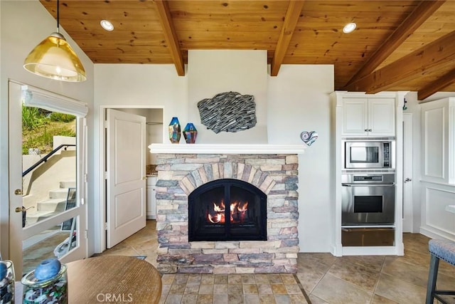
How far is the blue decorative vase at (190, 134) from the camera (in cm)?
255.7
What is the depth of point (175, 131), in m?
2.60
